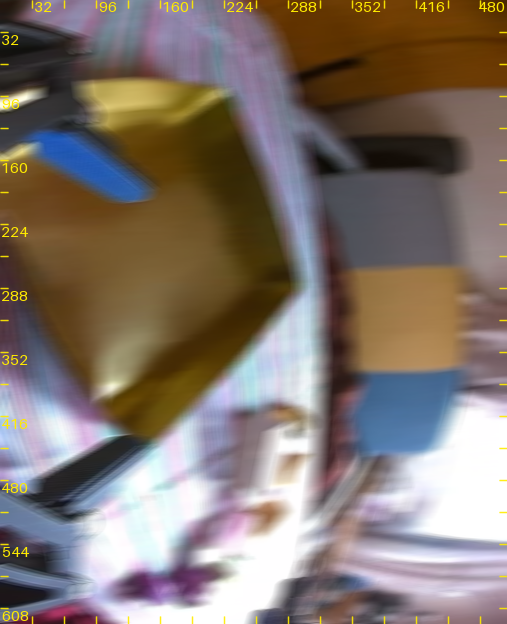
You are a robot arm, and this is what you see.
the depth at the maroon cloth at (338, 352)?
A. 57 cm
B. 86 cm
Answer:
B
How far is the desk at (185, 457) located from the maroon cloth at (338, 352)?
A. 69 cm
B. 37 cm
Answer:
A
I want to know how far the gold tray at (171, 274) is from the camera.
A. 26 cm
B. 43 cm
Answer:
A
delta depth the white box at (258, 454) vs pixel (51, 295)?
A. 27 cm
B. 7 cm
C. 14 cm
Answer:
C
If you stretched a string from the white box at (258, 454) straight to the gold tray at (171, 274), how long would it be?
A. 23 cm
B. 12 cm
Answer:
A
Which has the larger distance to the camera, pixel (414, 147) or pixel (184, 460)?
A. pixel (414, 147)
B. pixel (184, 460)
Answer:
A
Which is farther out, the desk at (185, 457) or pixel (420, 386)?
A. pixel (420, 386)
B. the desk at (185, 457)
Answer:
A
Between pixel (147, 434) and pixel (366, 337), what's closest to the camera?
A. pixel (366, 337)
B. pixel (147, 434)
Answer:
B
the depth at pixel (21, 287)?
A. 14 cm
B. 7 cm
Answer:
A
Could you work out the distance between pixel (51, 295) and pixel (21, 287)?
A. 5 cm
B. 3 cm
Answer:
B
